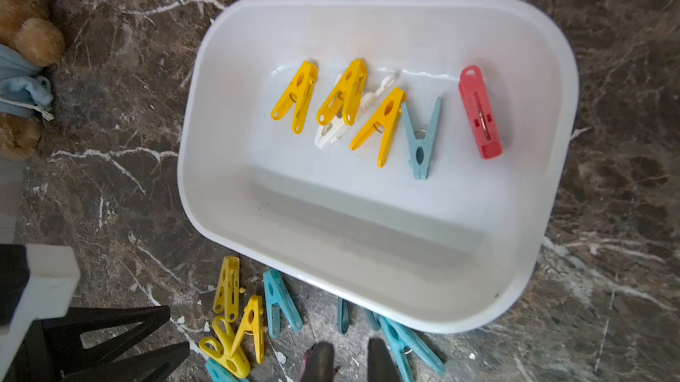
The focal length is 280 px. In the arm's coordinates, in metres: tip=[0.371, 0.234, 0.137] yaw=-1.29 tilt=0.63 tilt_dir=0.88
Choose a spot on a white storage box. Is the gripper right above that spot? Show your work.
White storage box: at (338, 252)
Going straight down, the gripper lands at: (397, 296)
Gap right in the image ≈ -0.056 m
Gap up in the image ≈ 0.014 m
Image right, in the arm's axes = (cos(yaw), sin(yaw)) = (cos(-1.29), sin(-1.29)) = (0.277, -0.961)
Image up, in the arm's axes = (-sin(yaw), cos(yaw)) = (0.961, 0.277)
Move = gap right * image right + gap up * image up = -0.056 * (0.277, -0.961) + 0.014 * (0.961, 0.277) = (-0.002, 0.058) m
Goal = tip + move = (0.371, 0.234) + (-0.002, 0.058) = (0.369, 0.292) m
Length of the move = sqrt((-0.002)^2 + 0.058^2) = 0.058 m
Lined up (within 0.02 m)? 0.058 >= 0.02, so no
